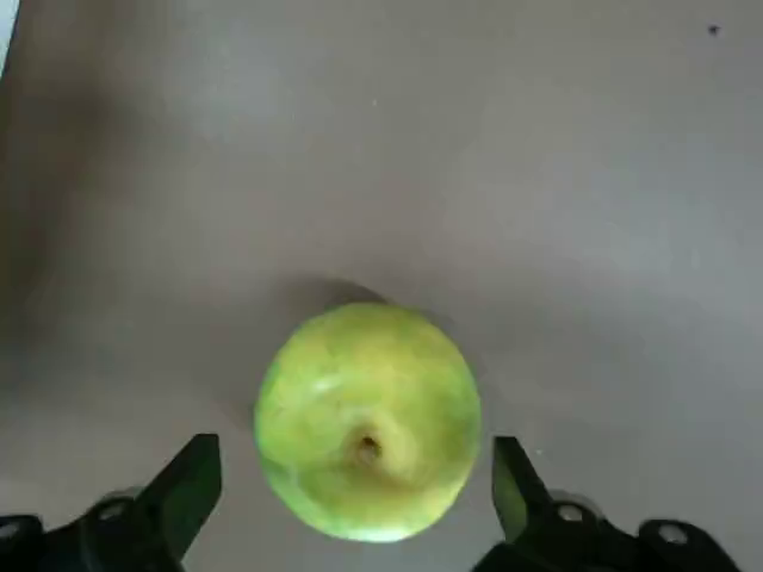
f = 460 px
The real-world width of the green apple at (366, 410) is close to 7.6 cm.
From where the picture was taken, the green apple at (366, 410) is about 14.1 cm away.
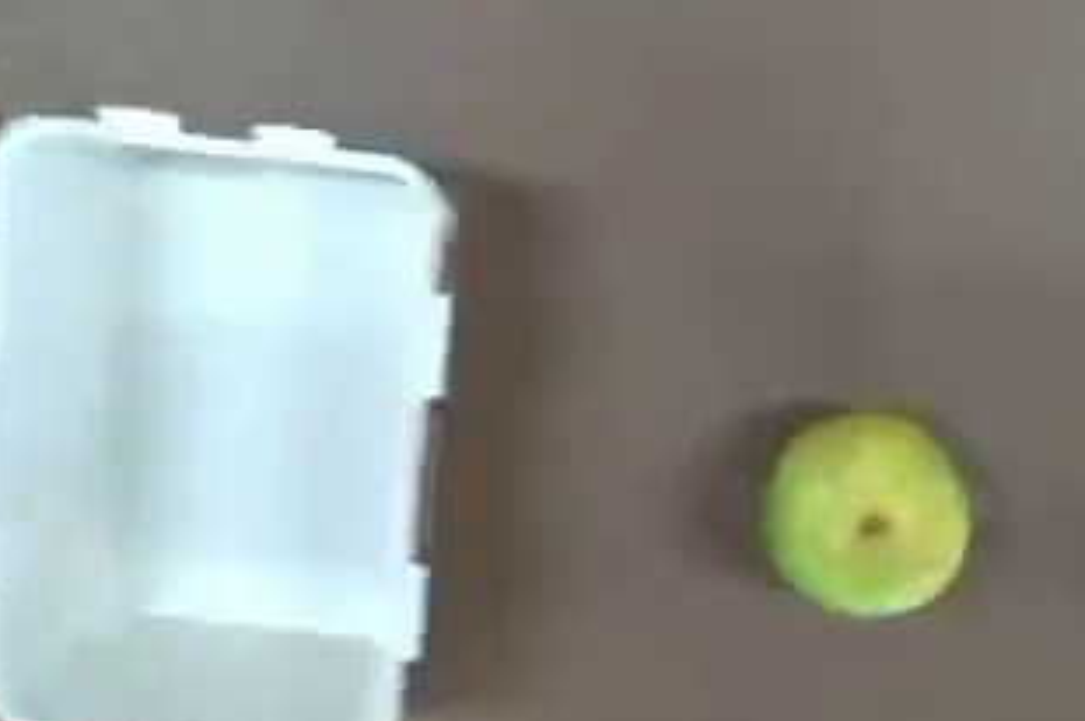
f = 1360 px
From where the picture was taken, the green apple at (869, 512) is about 51.4 cm away.
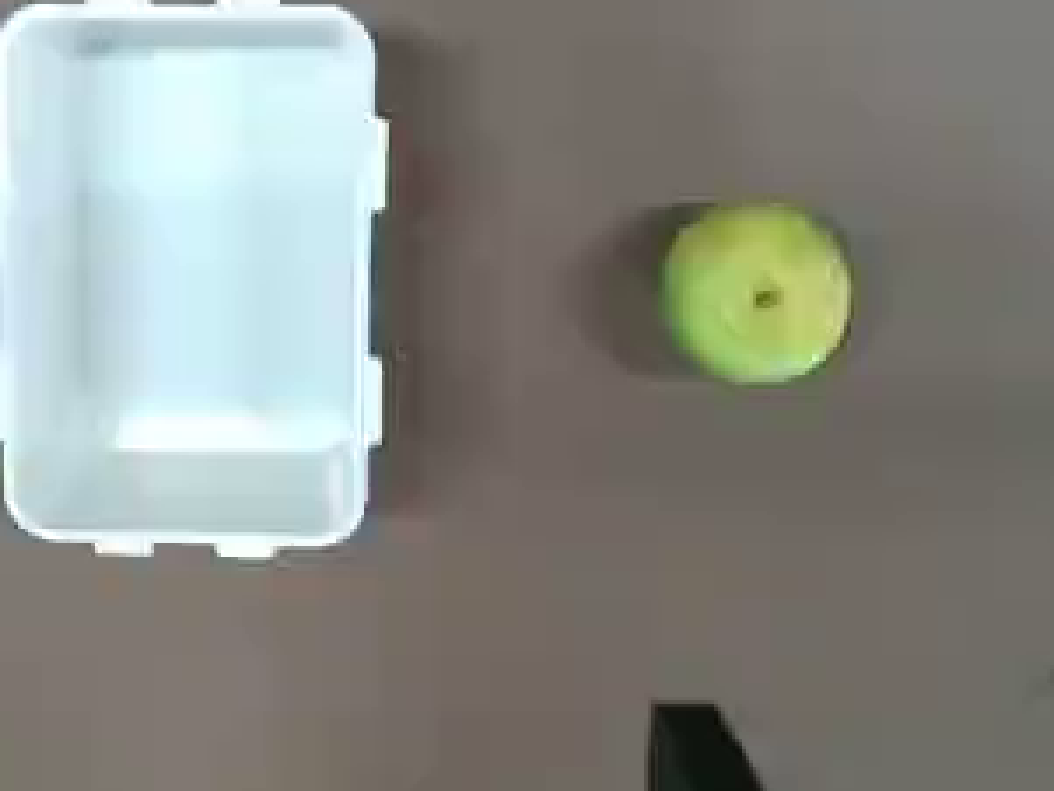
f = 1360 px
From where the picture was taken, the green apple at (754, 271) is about 57.6 cm away.
